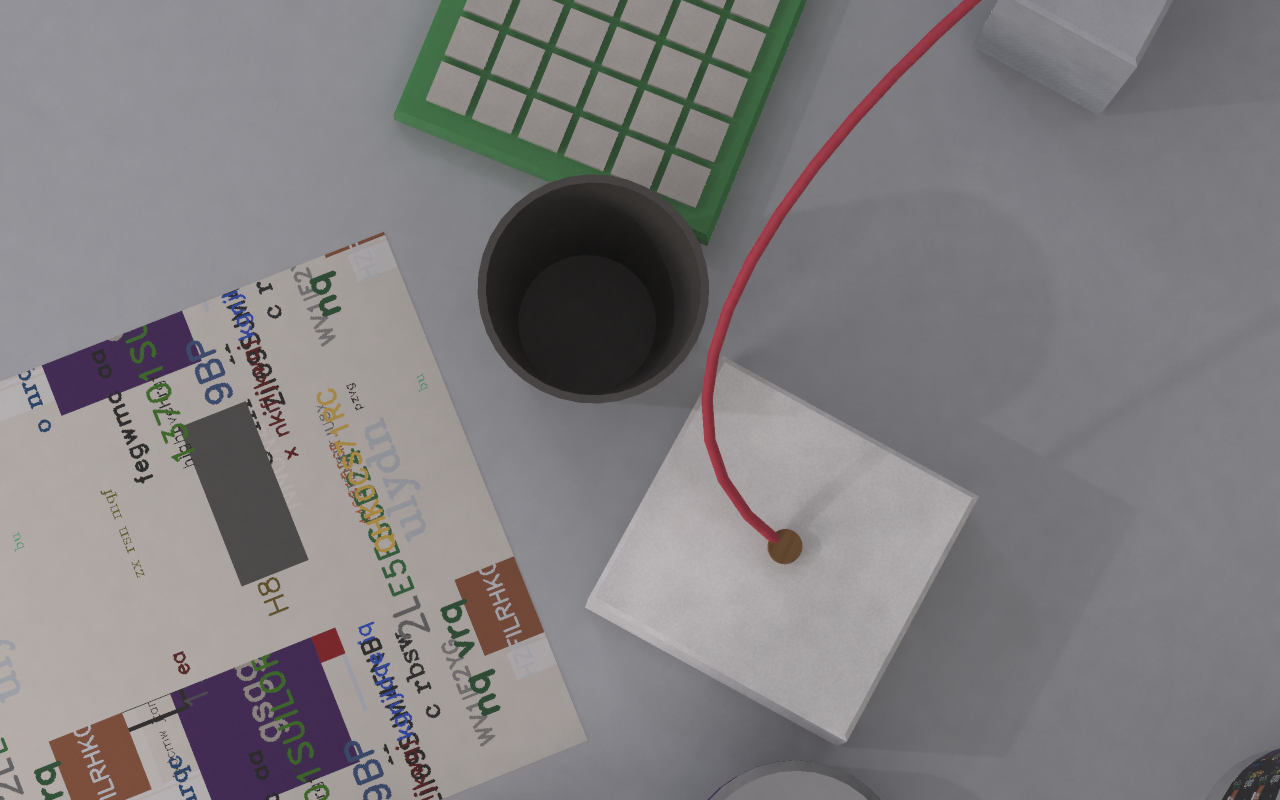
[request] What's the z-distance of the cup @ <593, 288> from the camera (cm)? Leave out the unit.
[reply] 158
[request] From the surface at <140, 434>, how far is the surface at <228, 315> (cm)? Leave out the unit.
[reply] 6
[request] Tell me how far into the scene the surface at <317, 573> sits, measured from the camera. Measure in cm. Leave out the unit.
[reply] 157
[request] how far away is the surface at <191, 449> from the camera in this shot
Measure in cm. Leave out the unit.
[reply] 157
